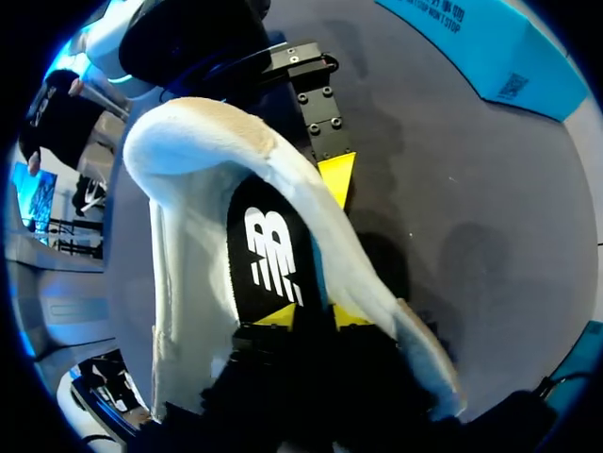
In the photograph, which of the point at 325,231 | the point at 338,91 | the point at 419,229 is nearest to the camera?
the point at 325,231

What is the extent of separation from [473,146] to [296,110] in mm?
169

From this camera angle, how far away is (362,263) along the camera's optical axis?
78mm

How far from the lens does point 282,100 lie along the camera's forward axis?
16.4cm

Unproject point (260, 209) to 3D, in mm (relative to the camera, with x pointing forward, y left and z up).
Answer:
(106, 30, 13)

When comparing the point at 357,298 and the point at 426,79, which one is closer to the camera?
the point at 357,298

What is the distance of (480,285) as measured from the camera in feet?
0.371

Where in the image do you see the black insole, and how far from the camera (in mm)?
(268, 255), 107 mm

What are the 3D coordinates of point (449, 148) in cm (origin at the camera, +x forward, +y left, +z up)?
(13.0, -11.6, 7.1)

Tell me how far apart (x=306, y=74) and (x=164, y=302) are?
130 millimetres

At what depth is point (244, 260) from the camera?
10.9 centimetres

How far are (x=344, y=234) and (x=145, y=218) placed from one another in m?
0.255

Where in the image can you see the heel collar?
[217, 142]

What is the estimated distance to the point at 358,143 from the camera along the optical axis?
0.145 m

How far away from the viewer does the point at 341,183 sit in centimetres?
10.0

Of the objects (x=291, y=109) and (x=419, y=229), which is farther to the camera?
(x=291, y=109)

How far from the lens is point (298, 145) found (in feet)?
0.505

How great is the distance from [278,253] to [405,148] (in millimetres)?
125

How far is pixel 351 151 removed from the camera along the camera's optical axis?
93mm
